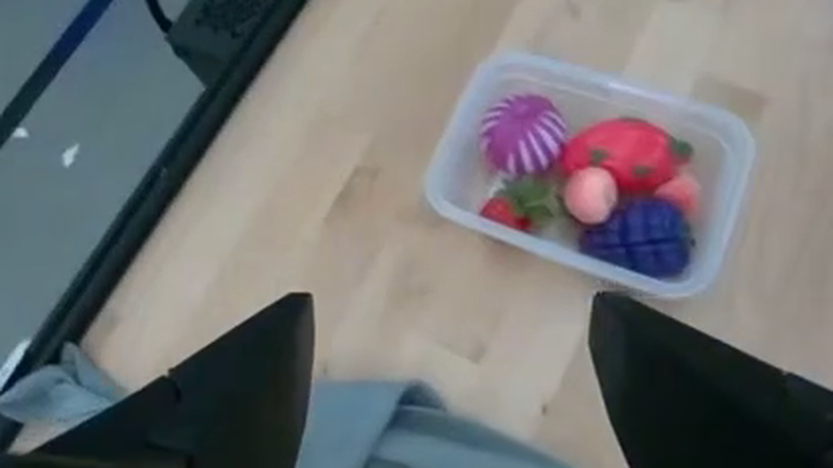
Fingertips to the magenta striped ball: how far?
1) 20 centimetres
2) 31 centimetres
2)
